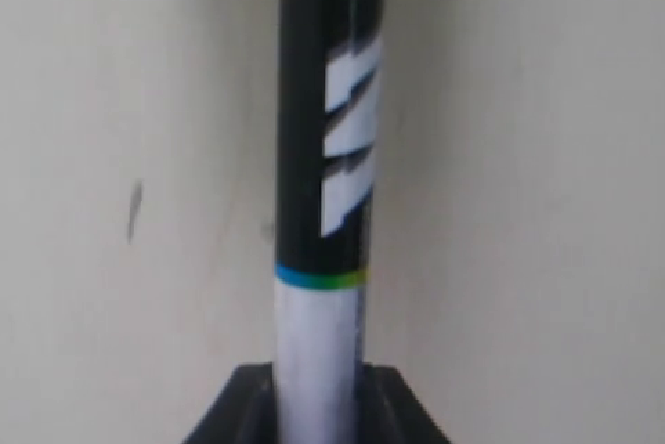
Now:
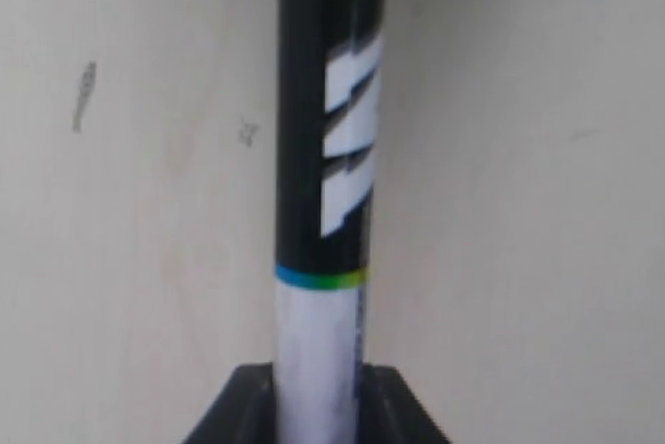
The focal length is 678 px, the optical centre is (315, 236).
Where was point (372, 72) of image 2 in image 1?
moved
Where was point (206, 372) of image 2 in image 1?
hidden
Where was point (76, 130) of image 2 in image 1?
[129, 239]
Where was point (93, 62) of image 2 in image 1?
[140, 181]
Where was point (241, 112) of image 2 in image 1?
[261, 214]
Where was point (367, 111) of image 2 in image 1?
moved
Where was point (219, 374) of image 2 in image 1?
hidden
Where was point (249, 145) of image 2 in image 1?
[270, 241]
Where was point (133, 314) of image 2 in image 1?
[182, 388]
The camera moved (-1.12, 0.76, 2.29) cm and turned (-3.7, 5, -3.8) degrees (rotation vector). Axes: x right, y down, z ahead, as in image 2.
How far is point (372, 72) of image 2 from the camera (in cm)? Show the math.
Same point in image 1: it moved, so can't triangulate
Depth by eye ≈ 8.7 cm
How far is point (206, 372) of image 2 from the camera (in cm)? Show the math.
Same point in image 1: hidden, so can't triangulate
Depth by eye ≈ 14.8 cm
